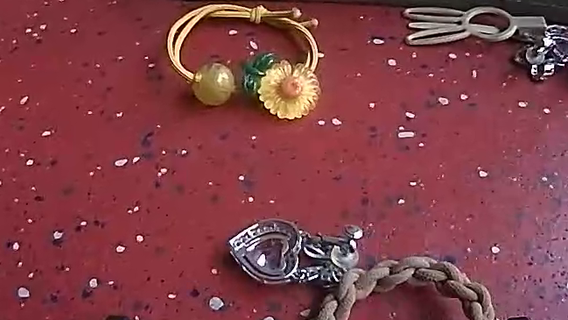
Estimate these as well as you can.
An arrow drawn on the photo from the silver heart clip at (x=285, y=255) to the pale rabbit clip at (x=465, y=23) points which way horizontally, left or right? right
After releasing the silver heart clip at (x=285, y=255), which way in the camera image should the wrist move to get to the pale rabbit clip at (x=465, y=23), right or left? right
